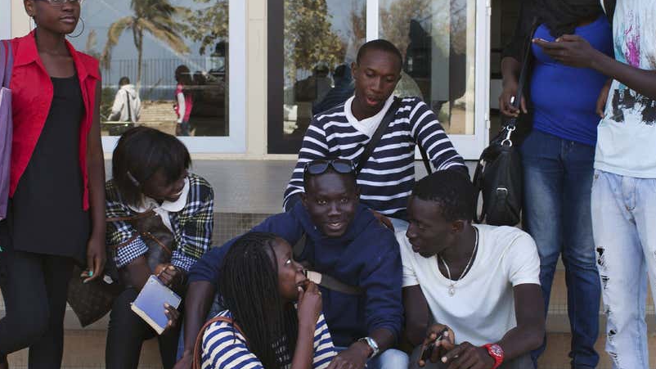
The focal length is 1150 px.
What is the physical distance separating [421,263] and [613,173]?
2.18ft

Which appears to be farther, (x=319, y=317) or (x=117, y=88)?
(x=117, y=88)

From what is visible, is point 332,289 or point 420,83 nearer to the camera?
point 332,289

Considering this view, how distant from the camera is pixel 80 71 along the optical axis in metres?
3.85

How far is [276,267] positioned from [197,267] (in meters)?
0.30

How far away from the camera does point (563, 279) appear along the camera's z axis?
481 cm

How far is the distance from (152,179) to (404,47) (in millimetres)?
4993

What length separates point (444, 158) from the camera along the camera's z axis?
4.04 m

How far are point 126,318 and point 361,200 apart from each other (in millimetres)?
962

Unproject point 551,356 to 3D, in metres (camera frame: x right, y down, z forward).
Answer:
(0.86, 0.66, 4.37)

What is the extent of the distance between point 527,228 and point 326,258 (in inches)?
31.6

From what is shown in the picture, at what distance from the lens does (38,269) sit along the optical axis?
374 centimetres

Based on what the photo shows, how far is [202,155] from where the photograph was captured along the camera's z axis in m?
8.69

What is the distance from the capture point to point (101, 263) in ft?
12.6

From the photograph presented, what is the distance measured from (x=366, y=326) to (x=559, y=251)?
2.85ft

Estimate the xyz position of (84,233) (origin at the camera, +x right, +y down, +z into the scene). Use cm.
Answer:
(-80, 16, 380)

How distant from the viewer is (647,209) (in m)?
3.39

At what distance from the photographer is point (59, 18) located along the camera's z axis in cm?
368

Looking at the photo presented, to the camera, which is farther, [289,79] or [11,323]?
[289,79]

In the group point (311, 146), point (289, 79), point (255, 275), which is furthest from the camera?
point (289, 79)

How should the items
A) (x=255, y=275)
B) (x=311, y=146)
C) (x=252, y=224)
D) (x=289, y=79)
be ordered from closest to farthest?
1. (x=255, y=275)
2. (x=311, y=146)
3. (x=252, y=224)
4. (x=289, y=79)

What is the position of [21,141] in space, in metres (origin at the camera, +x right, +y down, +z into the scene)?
(-0.98, -0.14, 3.72)

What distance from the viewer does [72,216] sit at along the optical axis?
3.77m
